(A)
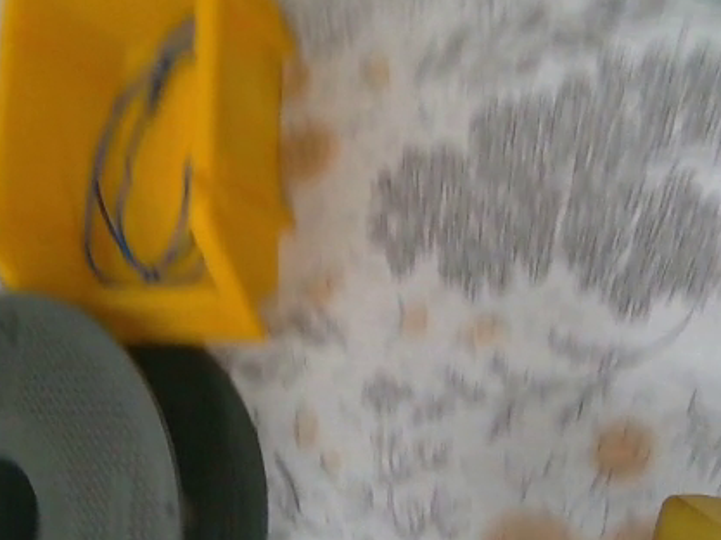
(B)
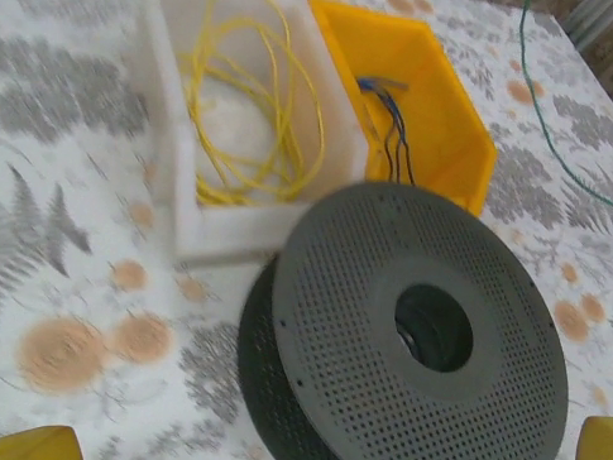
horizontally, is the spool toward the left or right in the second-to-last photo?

left

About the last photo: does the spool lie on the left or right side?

right

